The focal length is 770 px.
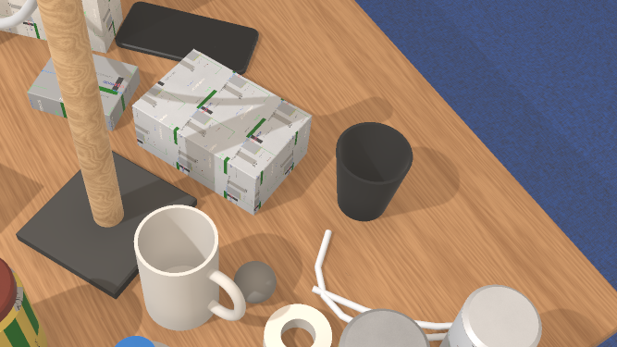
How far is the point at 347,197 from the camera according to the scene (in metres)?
0.768

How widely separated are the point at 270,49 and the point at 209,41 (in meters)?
0.072

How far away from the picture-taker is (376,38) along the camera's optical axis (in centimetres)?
95.6

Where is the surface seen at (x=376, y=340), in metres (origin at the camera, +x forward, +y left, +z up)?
(0.605, -0.054, -0.132)

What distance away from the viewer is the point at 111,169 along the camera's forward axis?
69.0 cm

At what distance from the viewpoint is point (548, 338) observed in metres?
0.740

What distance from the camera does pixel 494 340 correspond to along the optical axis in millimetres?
600

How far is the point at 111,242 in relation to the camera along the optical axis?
74.2 centimetres

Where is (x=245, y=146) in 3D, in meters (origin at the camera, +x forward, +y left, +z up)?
(0.759, 0.061, 0.026)

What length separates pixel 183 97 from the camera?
0.788 meters

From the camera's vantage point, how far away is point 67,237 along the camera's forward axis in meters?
0.742

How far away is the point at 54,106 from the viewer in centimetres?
83.1

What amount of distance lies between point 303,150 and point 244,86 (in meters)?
0.092

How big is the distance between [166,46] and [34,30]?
14.7 centimetres

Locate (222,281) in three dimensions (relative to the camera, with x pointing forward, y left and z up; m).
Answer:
(0.644, 0.071, -0.090)

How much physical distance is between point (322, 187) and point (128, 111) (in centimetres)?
22.9
